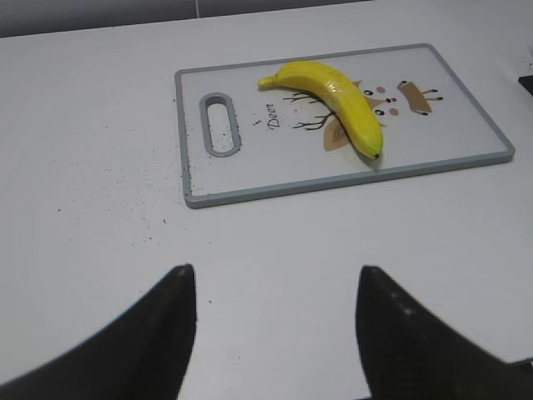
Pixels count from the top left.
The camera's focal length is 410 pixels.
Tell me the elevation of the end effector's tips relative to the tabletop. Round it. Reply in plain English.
The tips are 22cm up.
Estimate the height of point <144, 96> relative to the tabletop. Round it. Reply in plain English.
It's 0cm up.
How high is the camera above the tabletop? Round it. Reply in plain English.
The camera is at 33cm.
